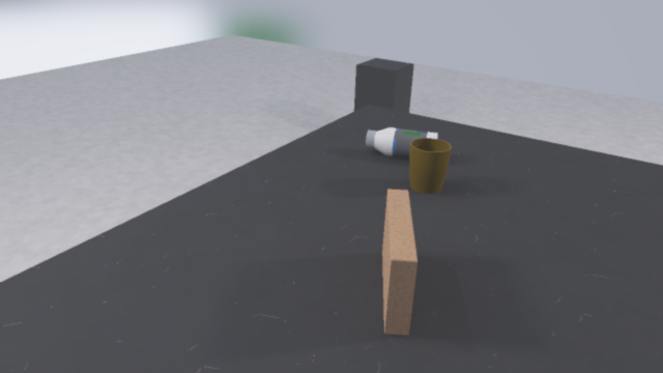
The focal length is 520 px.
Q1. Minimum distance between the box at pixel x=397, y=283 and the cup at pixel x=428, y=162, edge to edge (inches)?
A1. 6.3

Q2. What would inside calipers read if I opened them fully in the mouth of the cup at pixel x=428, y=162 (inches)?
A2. 2.1

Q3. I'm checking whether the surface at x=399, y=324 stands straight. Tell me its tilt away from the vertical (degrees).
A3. 0

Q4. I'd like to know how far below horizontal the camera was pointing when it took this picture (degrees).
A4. 26

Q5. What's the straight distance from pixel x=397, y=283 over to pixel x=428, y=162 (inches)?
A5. 11.7

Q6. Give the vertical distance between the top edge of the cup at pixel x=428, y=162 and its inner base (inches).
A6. 2.3

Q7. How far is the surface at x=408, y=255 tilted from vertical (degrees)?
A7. 89

